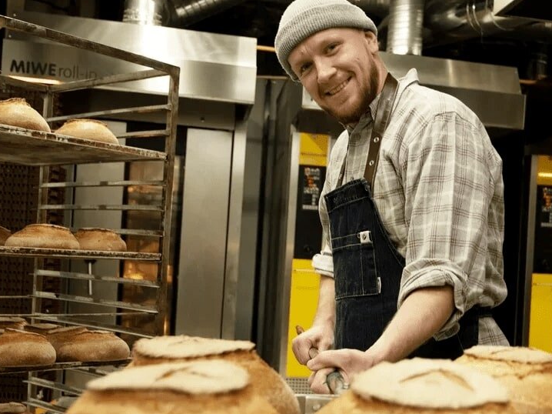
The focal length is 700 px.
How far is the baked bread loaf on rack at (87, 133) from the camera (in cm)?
230.9
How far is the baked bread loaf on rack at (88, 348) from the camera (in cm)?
236.7
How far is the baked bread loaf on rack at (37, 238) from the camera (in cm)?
228.7
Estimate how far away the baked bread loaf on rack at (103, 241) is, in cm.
249.6
